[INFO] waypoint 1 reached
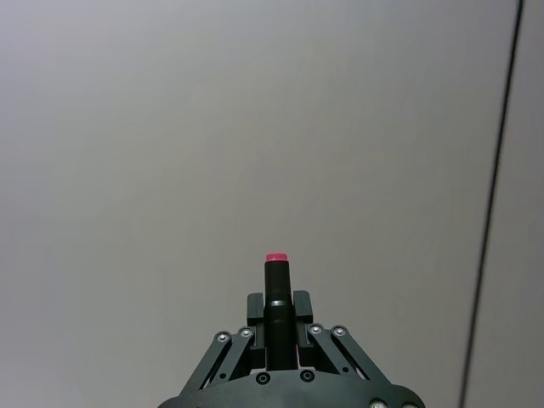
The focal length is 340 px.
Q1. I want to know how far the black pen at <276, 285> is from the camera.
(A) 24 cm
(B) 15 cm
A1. B

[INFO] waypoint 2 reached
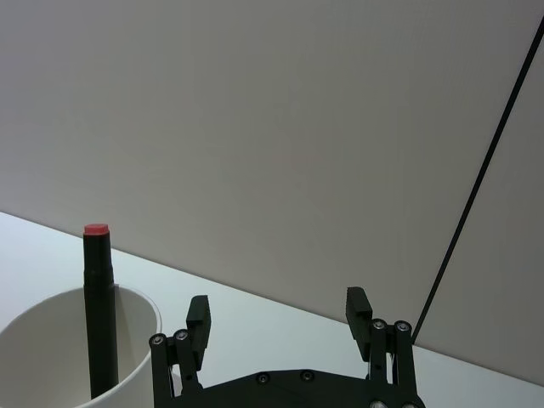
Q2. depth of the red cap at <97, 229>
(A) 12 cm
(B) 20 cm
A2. B

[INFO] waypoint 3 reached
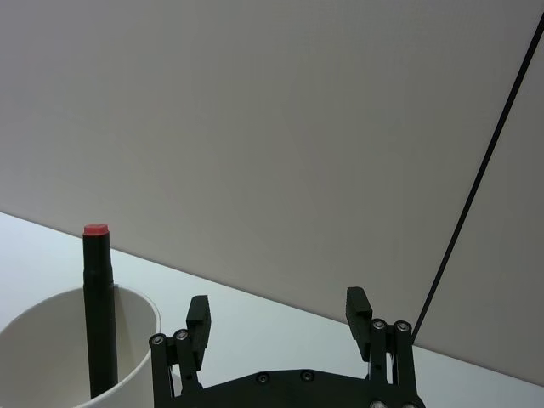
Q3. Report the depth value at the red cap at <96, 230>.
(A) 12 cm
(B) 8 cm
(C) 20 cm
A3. C

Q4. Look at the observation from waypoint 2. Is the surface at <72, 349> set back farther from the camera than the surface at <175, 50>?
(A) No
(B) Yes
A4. A

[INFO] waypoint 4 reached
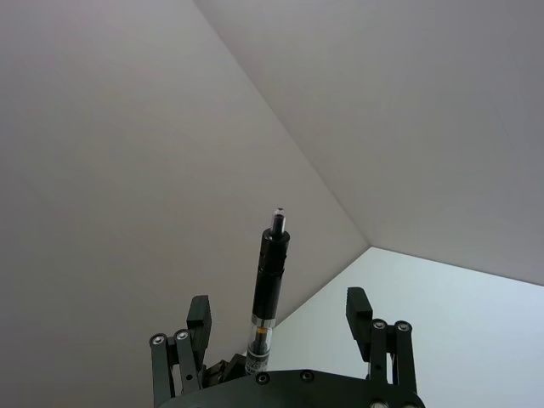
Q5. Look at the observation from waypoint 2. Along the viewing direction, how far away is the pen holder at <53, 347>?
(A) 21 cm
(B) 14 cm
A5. A

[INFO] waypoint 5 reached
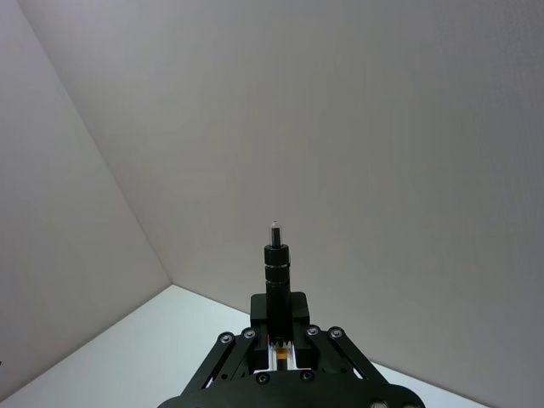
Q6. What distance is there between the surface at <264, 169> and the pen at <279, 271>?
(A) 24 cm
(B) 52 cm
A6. A

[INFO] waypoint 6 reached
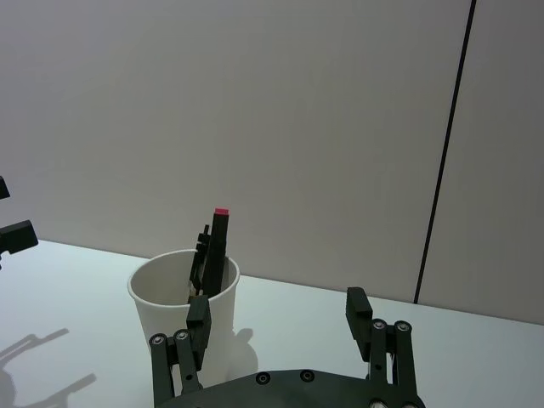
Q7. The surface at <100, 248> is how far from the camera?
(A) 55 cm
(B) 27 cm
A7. A

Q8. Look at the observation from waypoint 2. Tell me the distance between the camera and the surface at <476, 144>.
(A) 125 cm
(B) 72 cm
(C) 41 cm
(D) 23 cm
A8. D

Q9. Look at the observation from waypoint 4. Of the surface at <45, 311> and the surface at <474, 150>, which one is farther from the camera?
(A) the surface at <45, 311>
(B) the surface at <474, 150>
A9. A

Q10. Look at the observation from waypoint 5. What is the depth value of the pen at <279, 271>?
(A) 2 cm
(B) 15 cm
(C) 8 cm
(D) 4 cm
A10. B

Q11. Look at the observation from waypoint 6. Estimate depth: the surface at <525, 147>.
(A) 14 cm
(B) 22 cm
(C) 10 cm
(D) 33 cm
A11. D

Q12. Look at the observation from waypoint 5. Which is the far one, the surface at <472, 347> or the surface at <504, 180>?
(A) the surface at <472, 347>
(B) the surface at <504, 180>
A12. A

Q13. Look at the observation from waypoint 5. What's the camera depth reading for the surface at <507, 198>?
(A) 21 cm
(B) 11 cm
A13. A

